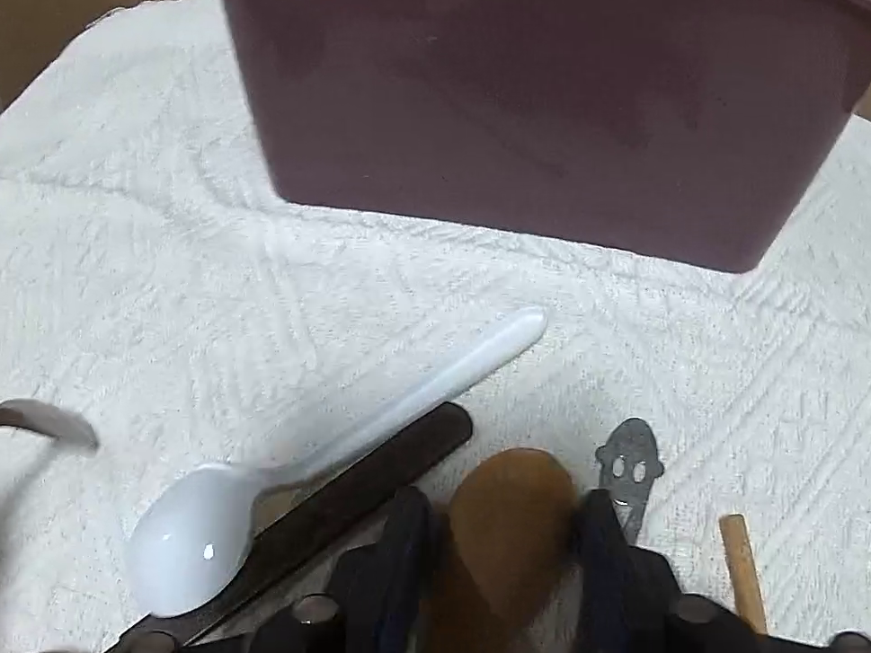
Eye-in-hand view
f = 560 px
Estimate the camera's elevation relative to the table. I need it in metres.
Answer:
0.129 m
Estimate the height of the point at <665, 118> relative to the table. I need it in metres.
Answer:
0.052 m
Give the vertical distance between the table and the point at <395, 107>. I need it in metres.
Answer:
0.042 m
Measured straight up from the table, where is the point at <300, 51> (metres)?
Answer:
0.059 m
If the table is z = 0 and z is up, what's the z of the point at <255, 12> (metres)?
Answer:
0.072 m
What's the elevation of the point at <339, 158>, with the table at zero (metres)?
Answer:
0.021 m
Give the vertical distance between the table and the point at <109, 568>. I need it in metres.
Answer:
0.000 m
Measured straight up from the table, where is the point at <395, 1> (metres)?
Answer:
0.075 m
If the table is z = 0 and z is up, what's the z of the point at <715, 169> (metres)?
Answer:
0.039 m
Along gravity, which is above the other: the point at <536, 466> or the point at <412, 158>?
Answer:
The point at <412, 158>
